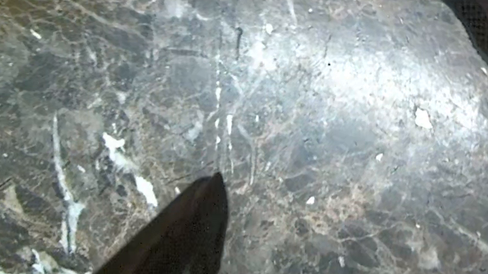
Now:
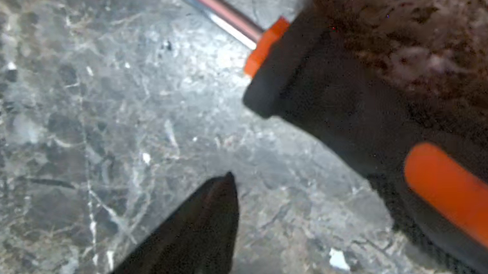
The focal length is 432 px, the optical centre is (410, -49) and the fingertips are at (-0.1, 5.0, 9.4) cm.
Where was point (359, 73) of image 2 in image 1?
out of view
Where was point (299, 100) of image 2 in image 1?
out of view
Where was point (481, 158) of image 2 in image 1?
out of view
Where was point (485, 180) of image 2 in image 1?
out of view
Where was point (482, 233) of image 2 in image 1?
out of view
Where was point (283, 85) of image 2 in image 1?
out of view
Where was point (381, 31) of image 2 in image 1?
out of view
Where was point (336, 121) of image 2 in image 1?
out of view
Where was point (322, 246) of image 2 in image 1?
[410, 106]
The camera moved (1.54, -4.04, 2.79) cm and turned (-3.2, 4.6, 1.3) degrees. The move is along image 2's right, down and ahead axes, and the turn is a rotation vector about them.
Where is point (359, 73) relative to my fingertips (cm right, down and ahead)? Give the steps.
Same point in image 1: out of view, so can't triangulate
Depth by eye ≈ 10.1 cm
Right of the camera ≈ -1.2 cm
Down from the camera ≈ 2.7 cm
From the fingertips = (right, down, depth) - fingertips = (-1.2, 2.7, 10.1) - (-0.1, 5.0, 9.4) = (-1.1, -2.3, 0.7) cm
Between the fingers? no
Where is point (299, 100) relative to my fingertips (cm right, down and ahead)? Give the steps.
Same point in image 1: out of view, so can't triangulate
Depth by eye ≈ 9.7 cm
Right of the camera ≈ -2.5 cm
Down from the camera ≈ 3.1 cm
From the fingertips = (right, down, depth) - fingertips = (-2.5, 3.1, 9.7) - (-0.1, 5.0, 9.4) = (-2.4, -1.9, 0.3) cm
Between the fingers? maybe
